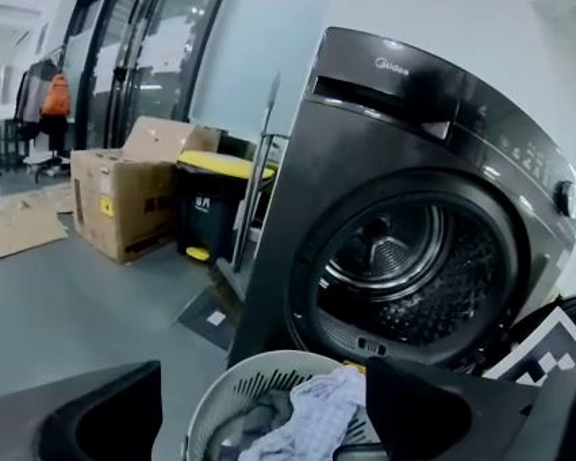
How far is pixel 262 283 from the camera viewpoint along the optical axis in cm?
36.2

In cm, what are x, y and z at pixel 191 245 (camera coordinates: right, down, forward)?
(-51.3, 7.0, 101.4)

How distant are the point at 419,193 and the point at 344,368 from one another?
0.347 metres

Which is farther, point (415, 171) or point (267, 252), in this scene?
point (267, 252)

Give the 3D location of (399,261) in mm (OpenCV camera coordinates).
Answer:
(439, 111, 758)

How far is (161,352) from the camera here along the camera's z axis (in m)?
0.500

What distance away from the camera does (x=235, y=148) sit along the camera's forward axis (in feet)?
4.950

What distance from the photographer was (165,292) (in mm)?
736

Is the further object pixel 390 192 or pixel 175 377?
pixel 175 377

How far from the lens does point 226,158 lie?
91.7 cm

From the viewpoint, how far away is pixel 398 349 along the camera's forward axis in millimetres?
396

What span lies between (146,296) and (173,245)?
0.441 metres

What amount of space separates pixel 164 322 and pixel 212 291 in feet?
0.740

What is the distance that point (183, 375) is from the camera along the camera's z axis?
0.463 metres

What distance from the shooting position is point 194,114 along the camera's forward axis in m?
1.422

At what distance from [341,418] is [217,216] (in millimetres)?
863

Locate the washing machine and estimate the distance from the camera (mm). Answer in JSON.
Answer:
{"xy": [411, 234], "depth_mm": 730}

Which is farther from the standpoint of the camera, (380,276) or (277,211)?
(380,276)
